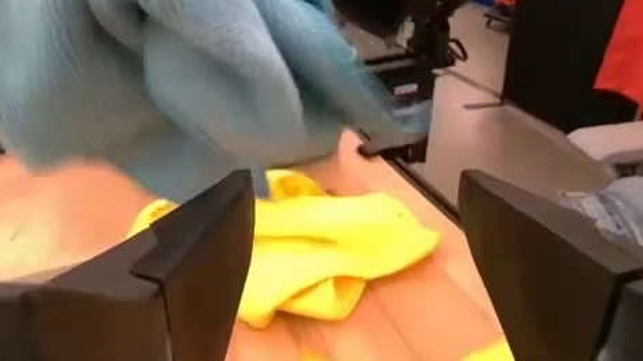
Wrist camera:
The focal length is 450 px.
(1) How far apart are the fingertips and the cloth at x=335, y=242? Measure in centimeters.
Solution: 27.3 centimeters
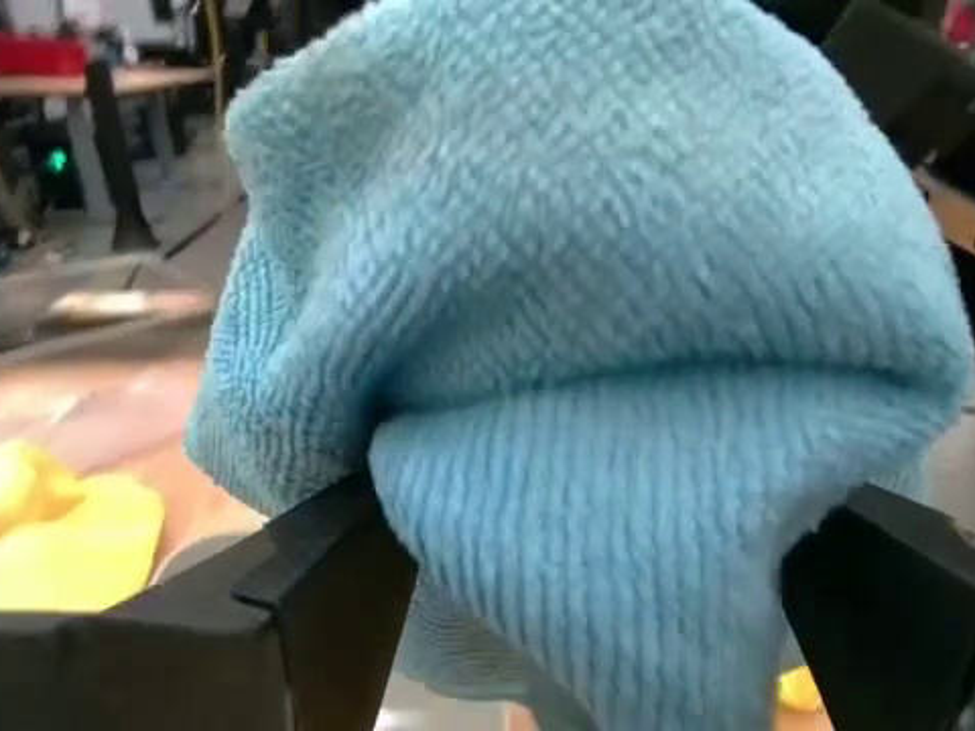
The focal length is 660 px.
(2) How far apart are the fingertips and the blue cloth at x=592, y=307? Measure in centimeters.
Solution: 4.4 centimeters
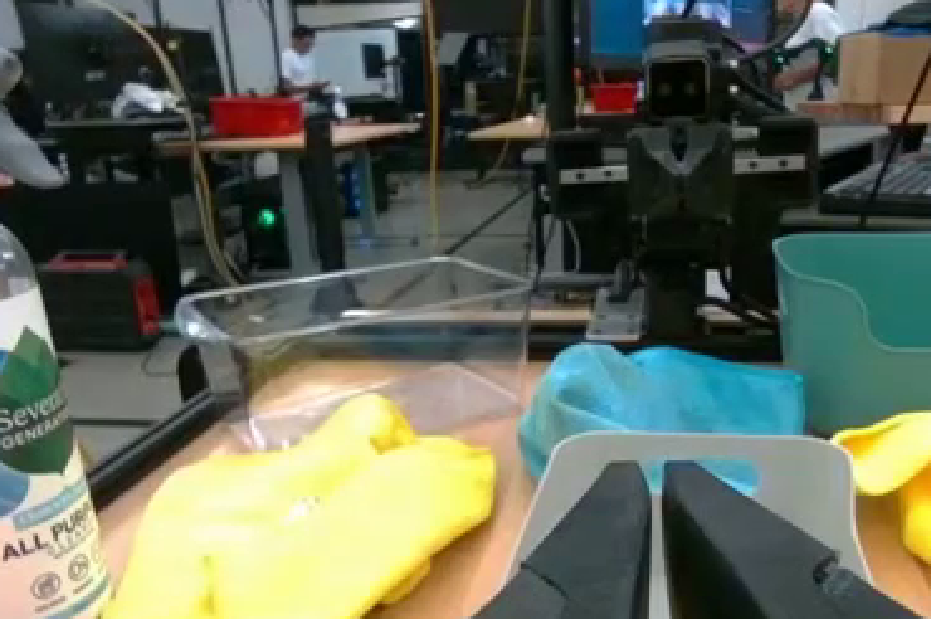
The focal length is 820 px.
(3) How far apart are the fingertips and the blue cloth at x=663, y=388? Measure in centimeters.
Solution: 40.9 centimeters
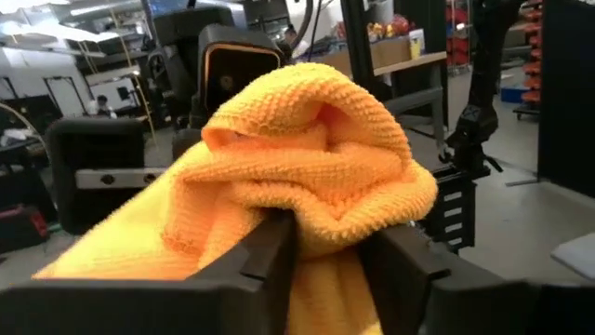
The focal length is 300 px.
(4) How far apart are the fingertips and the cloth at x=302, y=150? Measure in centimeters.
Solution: 3.2 centimeters
